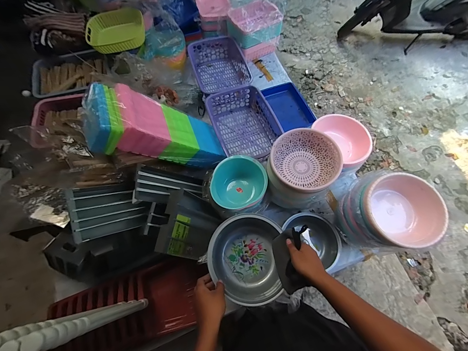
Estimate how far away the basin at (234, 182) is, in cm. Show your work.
Edges: (209, 183), (268, 183)
Physical size ≈ 25.1 cm
Apparent size = 268 - 209 = 59 px
Focal length ≈ 200 px
Distance = focal length · physical size / apparent size = 200 · 25.1 / 59 = 85.1 cm
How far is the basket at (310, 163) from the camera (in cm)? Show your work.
Edges: (269, 159), (342, 159)
Physical size ≈ 28.0 cm
Apparent size = 342 - 269 = 73 px
Distance = focal length · physical size / apparent size = 200 · 28.0 / 73 = 76.7 cm
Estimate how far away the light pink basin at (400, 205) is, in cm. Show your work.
Edges: (363, 210), (447, 210)
Physical size ≈ 28.8 cm
Apparent size = 447 - 363 = 84 px
Distance = focal length · physical size / apparent size = 200 · 28.8 / 84 = 68.6 cm
